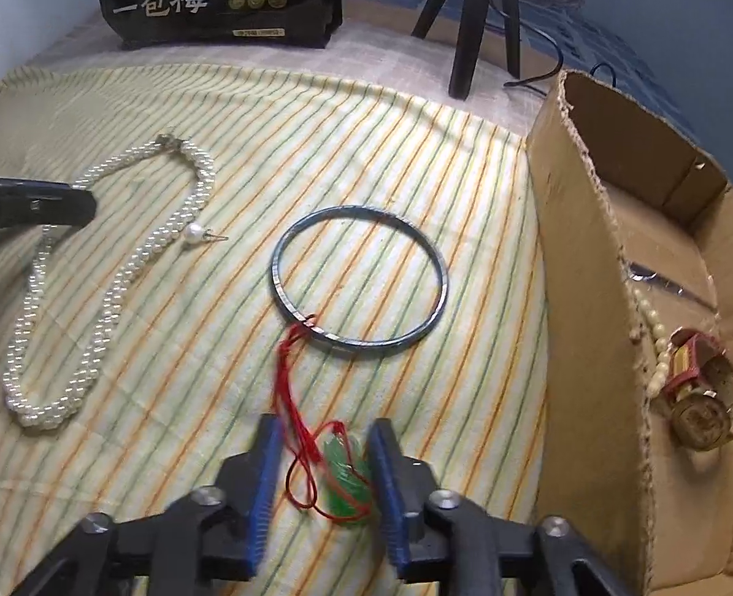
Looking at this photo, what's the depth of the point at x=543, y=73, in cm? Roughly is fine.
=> 32
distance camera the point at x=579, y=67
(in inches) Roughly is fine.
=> 17
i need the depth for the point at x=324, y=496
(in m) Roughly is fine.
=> 0.11
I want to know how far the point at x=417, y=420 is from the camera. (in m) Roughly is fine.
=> 0.12
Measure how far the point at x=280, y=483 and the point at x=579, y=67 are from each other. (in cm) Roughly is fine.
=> 63
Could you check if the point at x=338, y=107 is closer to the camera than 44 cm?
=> Yes
